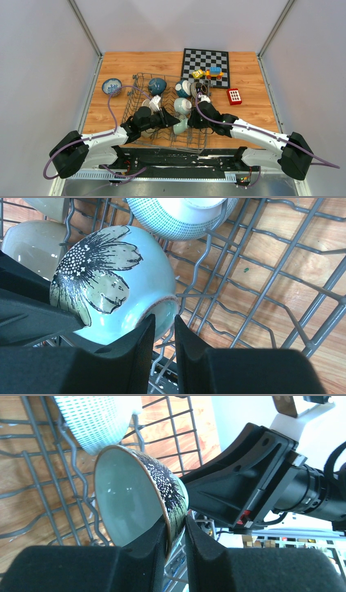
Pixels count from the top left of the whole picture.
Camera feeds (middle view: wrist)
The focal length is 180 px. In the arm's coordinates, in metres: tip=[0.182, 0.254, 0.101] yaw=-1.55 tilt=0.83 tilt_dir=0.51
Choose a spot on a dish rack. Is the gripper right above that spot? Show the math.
Dish rack: at (326, 325)
Where the gripper would land: (169, 315)
Gap right in the picture ~ 0.104 m
Gap up in the picture ~ 0.012 m (as if seen from straight overhead; perspective puts the point's pixel below the landing spot)
Picture right, in the arm's axes = (cos(yaw), sin(yaw)) = (cos(-1.55), sin(-1.55)) = (0.021, -1.000)
Picture up, in the arm's axes = (-sin(yaw), cos(yaw)) = (1.000, 0.021)
Move = gap right * picture right + gap up * picture up = 0.104 * (0.021, -1.000) + 0.012 * (1.000, 0.021) = (0.014, -0.104) m
New position = tip + move = (0.182, 0.254) + (0.014, -0.104) = (0.196, 0.150) m
Length of the move = sqrt(0.014**2 + (-0.104)**2) = 0.105 m
Lined up (within 0.02 m)? 0.105 >= 0.02, so no
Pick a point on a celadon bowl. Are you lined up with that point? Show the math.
Celadon bowl: at (110, 279)
Where the gripper would land: (169, 315)
Gap right in the picture ~ -0.019 m
Gap up in the picture ~ 0.034 m
Picture right, in the arm's axes = (cos(yaw), sin(yaw)) = (cos(-1.55), sin(-1.55)) = (0.021, -1.000)
Picture up, in the arm's axes = (-sin(yaw), cos(yaw)) = (1.000, 0.021)
Move = gap right * picture right + gap up * picture up = -0.019 * (0.021, -1.000) + 0.034 * (1.000, 0.021) = (0.034, 0.020) m
New position = tip + move = (0.182, 0.254) + (0.034, 0.020) = (0.216, 0.274) m
Length of the move = sqrt(0.034**2 + 0.020**2) = 0.039 m
Lined up (within 0.02 m)? 0.039 >= 0.02, so no
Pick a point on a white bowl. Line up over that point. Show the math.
White bowl: at (183, 218)
Where the gripper would land: (169, 315)
Gap right in the picture ~ 0.012 m
Gap up in the picture ~ 0.082 m
Picture right, in the arm's axes = (cos(yaw), sin(yaw)) = (cos(-1.55), sin(-1.55)) = (0.021, -1.000)
Picture up, in the arm's axes = (-sin(yaw), cos(yaw)) = (1.000, 0.021)
Move = gap right * picture right + gap up * picture up = 0.012 * (0.021, -1.000) + 0.082 * (1.000, 0.021) = (0.082, -0.010) m
New position = tip + move = (0.182, 0.254) + (0.082, -0.010) = (0.264, 0.244) m
Length of the move = sqrt(0.082**2 + (-0.010)**2) = 0.083 m
Lined up already (within 0.02 m)? 0.083 >= 0.02, so no
